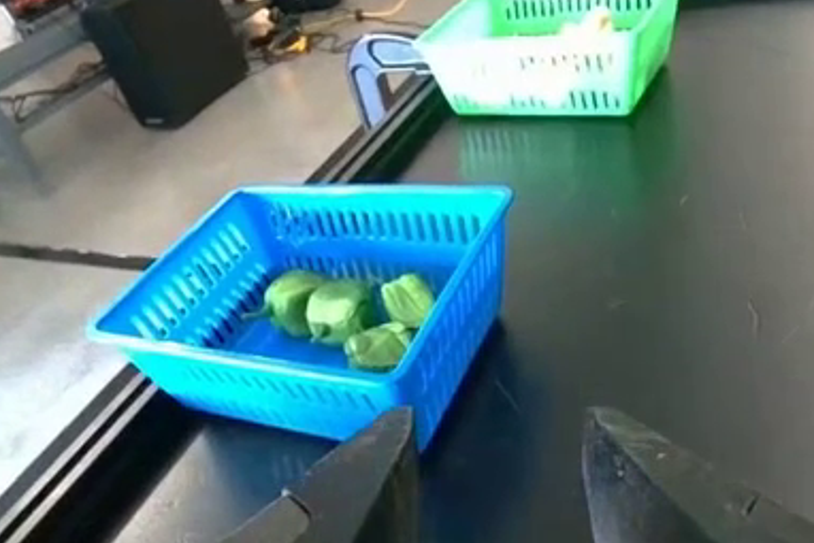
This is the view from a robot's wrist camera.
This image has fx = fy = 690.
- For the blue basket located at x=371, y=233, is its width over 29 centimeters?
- No
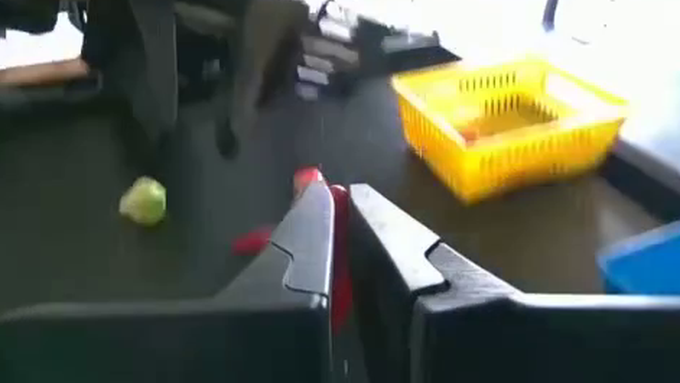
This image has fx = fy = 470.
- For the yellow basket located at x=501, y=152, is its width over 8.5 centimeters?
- Yes
